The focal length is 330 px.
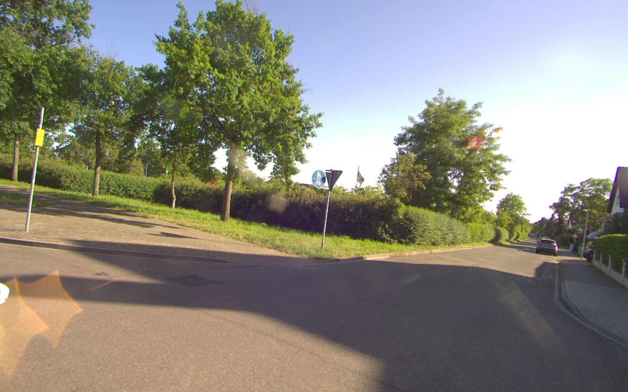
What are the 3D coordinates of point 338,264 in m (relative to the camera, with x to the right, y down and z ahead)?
(0.77, 2.10, 10.44)

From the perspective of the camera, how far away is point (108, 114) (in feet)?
68.1

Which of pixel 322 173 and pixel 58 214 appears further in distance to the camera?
pixel 58 214

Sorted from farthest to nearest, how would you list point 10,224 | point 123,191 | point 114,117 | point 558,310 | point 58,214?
point 123,191
point 114,117
point 58,214
point 10,224
point 558,310

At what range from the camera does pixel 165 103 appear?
12.2 m

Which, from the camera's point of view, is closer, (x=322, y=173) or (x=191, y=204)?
(x=322, y=173)

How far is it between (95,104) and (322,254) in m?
19.4

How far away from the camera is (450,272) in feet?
36.0

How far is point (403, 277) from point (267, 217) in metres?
14.1

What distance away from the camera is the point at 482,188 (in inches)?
1002

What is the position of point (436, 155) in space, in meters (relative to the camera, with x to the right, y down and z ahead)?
(10.07, -3.21, 26.91)

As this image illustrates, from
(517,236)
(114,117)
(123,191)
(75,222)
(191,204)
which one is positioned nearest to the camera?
(75,222)

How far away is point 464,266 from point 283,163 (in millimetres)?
8372

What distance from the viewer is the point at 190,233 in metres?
12.0

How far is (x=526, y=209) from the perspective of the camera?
66.1 m

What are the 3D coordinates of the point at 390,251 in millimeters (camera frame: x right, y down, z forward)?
(3478, 2414, 14798)

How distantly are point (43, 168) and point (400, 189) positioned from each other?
33.0m

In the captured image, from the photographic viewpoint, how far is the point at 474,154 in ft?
83.3

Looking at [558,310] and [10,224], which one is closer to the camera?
[558,310]

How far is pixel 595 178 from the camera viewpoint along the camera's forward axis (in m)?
62.4

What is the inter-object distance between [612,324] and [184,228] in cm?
1295

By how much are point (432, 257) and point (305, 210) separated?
8204 mm

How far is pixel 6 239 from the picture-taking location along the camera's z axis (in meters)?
7.21
